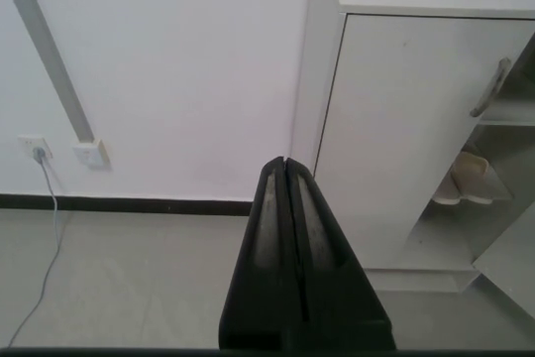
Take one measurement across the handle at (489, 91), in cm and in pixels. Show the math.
Actual size ≈ 8.8 cm
Edges: (476, 116), (508, 59)
Size in the image = sqrt((508 - 476)^2 + (116 - 59)^2) = 65 px
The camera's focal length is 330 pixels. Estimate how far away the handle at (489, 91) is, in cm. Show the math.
Depth = focal length * actual size / size in the image = 330 * 8.8 / 65 = 44.7 cm
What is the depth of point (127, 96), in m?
0.818
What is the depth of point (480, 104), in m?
0.489
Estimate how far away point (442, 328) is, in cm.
91.4
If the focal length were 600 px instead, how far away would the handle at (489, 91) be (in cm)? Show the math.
Depth = focal length * actual size / size in the image = 600 * 8.8 / 65 = 81.2 cm
